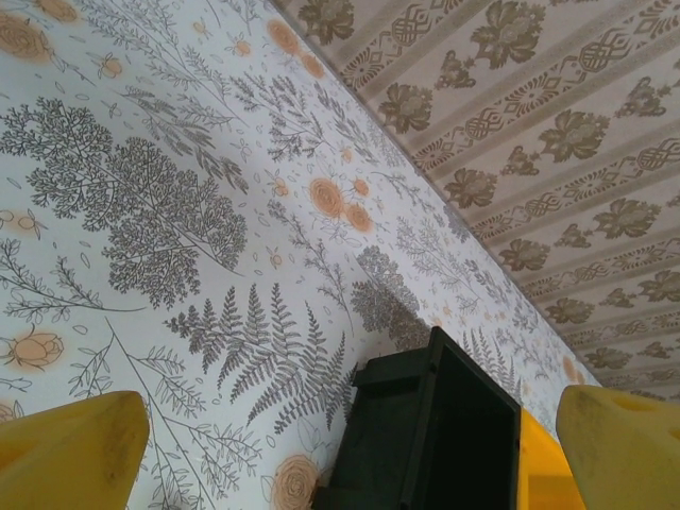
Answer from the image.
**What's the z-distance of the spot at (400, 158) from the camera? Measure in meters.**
0.502 m

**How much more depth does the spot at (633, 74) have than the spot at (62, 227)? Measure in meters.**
0.181 m

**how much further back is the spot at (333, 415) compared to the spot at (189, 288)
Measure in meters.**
0.043 m

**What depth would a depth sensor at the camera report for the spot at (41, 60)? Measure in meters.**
0.251 m

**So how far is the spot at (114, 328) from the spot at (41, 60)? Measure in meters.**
0.172 m

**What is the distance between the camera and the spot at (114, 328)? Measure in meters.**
0.229 m

